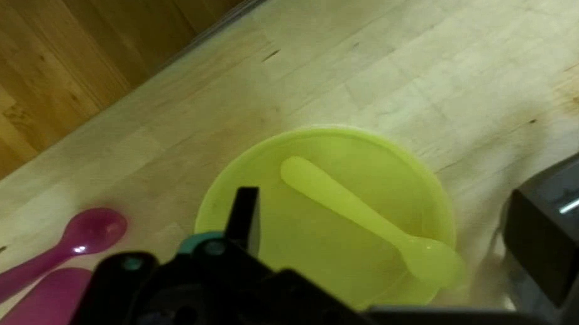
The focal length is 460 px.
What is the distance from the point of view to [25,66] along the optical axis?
3.840ft

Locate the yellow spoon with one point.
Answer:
(355, 209)

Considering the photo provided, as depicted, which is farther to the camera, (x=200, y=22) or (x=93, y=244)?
(x=200, y=22)

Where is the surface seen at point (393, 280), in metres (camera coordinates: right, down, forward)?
(0.082, 0.092, 0.361)

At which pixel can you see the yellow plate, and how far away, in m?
(313, 235), 0.346 m

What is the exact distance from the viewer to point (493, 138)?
1.036 ft

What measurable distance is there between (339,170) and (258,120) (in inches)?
2.62

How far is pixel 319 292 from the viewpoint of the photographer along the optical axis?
0.09 m

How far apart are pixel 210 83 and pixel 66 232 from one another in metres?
0.15

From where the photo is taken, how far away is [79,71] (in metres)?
1.18

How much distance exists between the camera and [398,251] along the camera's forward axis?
35.0 centimetres

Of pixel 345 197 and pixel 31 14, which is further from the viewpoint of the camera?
pixel 31 14

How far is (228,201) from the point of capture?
0.33 metres

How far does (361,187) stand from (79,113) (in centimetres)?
108.9

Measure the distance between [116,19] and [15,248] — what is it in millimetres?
911

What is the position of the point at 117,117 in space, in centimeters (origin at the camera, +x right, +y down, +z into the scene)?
(-11.4, -3.0, 30.7)

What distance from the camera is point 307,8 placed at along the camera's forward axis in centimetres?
27.9

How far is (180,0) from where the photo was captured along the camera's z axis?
1.11m

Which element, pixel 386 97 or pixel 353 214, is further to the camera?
pixel 353 214
